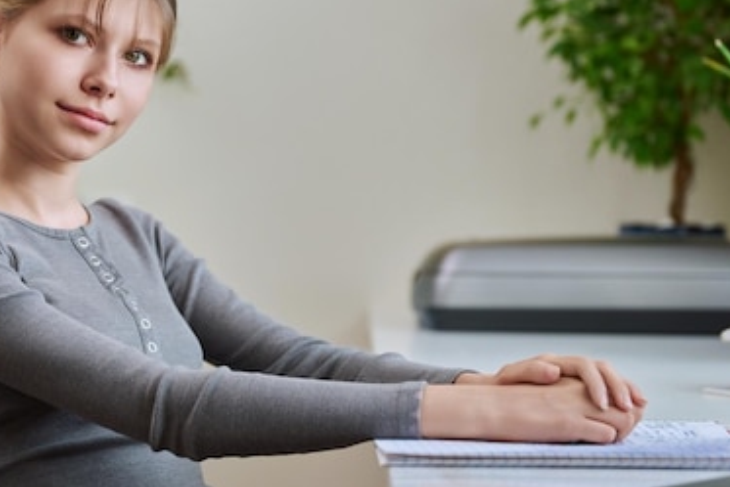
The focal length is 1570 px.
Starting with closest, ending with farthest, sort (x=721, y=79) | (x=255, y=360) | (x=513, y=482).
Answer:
(x=513, y=482) < (x=255, y=360) < (x=721, y=79)

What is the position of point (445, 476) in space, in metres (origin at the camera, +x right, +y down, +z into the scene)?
(0.05, 0.15, 0.99)

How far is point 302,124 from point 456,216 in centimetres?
32

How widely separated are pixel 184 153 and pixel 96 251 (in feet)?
4.71

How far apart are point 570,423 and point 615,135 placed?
1.47 meters

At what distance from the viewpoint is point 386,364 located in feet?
4.45

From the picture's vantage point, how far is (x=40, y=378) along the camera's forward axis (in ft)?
3.67

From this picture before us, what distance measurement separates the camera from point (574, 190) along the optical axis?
274cm

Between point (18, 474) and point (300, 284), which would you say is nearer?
point (18, 474)

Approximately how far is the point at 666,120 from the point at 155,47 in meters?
1.29

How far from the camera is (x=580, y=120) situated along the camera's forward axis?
2727mm

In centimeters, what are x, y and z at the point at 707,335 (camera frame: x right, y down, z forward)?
(46, 12, 215)

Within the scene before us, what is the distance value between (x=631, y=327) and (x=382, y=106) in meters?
0.78

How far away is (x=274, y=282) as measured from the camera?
109 inches

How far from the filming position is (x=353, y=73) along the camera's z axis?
9.05 ft

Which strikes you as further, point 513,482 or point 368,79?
point 368,79

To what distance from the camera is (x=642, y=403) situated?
1108mm

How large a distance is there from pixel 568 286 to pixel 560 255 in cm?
5

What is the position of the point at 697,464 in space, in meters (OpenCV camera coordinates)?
(0.22, 0.15, 1.06)

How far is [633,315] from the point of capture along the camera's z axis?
2134 mm

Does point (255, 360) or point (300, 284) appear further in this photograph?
point (300, 284)

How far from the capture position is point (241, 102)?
277cm

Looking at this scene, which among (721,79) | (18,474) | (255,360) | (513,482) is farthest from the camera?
(721,79)
